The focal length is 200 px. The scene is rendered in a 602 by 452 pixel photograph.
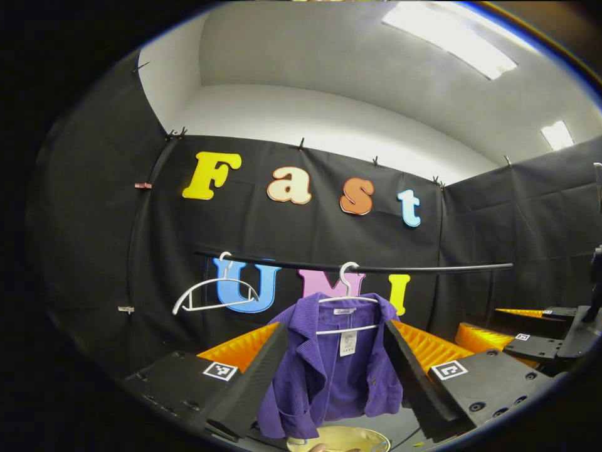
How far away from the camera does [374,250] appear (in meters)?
0.993

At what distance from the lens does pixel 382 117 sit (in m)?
1.651

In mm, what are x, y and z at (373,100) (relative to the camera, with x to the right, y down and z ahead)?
(706, -1562, 1667)

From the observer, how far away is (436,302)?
2.998 feet

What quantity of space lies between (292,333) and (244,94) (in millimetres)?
2159

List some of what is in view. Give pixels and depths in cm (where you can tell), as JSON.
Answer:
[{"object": "laundry hamper", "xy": [338, 438]}, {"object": "white hanger", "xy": [348, 301]}, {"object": "dark rail", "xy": [373, 269], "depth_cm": 42.1}, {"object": "paper tag", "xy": [347, 343], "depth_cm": 42.5}, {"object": "purple jacket", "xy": [332, 370], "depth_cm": 39.4}]

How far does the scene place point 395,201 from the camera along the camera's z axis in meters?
1.084

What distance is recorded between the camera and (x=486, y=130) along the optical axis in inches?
52.19

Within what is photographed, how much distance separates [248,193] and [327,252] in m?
0.529

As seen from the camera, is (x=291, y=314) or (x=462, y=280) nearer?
(x=291, y=314)

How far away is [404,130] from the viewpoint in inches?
64.69

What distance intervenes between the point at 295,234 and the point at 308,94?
169.9 centimetres

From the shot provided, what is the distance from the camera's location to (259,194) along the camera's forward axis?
1.024m

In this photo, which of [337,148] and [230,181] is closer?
[230,181]

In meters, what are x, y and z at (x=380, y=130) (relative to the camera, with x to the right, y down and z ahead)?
(0.704, -1.027, 1.582)

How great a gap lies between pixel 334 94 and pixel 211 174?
167.3cm

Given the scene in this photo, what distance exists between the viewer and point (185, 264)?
907mm
